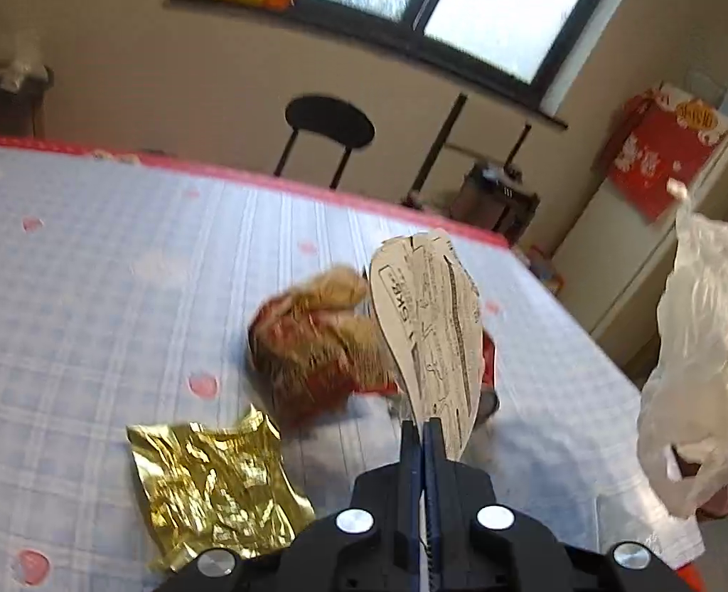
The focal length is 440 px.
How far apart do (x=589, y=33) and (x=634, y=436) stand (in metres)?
1.707

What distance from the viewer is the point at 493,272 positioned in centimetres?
67.2

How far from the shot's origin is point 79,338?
0.319m

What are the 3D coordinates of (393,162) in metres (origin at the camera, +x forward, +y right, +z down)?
(1.567, 0.101, -0.492)

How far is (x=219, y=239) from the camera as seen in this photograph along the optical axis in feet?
1.618

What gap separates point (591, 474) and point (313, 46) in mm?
1304

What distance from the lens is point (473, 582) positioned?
2.29 inches

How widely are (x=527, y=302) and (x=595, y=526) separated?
0.369 meters

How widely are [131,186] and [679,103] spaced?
1.883 meters

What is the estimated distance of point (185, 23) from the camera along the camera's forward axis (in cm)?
100.7

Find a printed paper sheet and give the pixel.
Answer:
(435, 334)

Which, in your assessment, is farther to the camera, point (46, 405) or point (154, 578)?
point (46, 405)

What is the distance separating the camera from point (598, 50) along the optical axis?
1395 millimetres

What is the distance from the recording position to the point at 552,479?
1.242ft

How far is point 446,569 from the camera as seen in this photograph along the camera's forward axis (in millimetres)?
62

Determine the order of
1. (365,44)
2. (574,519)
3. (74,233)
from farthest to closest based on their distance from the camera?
(365,44) → (74,233) → (574,519)

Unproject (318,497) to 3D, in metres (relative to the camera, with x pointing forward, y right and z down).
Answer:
(0.296, -0.036, 0.145)
